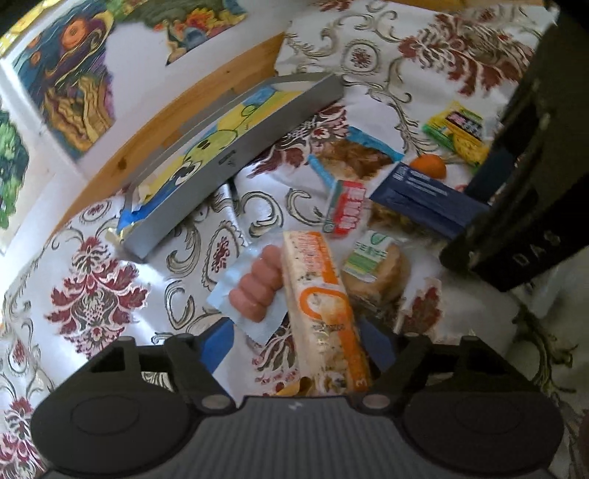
Tell me if the surface at (506, 404) is farther away than the long orange-and-white speckled wrapped bar located at (322, 306).
A) Yes
B) No
=> B
Camera-to-surface at (92, 116) range?
A) 696 mm
B) 409 mm
=> B
The long orange-and-white speckled wrapped bar located at (322, 306) is how far from the surface at (253, 308)?
A) 46 mm
B) 26 mm
C) 80 mm
D) 139 mm
=> C
I want to know how far the surface at (344, 118) is from the camera.
A) 295 mm
B) 926 mm
C) 522 mm
=> A
what is distance of the surface at (201, 101) to the camera
A) 873 mm
B) 467 mm
=> B
